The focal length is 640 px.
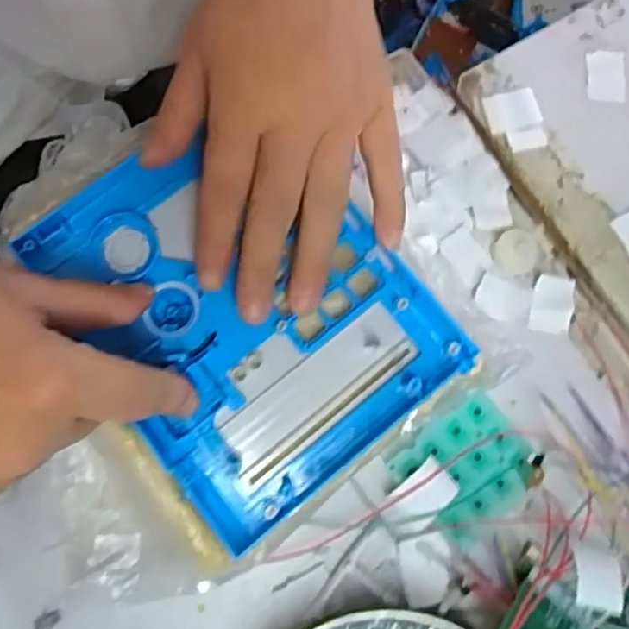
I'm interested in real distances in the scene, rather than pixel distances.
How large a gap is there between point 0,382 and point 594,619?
255mm

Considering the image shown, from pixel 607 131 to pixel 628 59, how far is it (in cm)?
4.6

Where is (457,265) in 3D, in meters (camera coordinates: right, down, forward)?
(0.071, -0.028, 0.328)

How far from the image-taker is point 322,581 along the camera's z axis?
1.001ft

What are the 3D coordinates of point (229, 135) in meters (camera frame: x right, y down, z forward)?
(-0.035, -0.074, 0.248)

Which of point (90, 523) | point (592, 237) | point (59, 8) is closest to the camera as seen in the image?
point (59, 8)

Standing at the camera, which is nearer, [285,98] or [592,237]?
[285,98]

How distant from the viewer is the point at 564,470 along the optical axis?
1.051 feet

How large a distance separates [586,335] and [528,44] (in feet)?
0.52

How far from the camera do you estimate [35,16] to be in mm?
237

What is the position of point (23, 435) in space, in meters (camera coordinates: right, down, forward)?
(-0.091, 0.035, 0.198)

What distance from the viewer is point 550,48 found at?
13.47 inches

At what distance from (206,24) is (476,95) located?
0.494ft

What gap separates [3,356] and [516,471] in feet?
0.75

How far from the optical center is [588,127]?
337 mm

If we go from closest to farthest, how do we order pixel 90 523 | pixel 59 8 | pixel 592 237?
pixel 59 8, pixel 90 523, pixel 592 237

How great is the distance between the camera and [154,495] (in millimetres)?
269

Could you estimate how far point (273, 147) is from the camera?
0.25 meters

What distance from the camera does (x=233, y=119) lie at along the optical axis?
0.808ft

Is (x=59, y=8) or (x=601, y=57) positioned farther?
(x=601, y=57)

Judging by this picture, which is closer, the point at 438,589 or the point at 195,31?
the point at 195,31

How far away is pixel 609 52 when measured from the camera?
345 millimetres
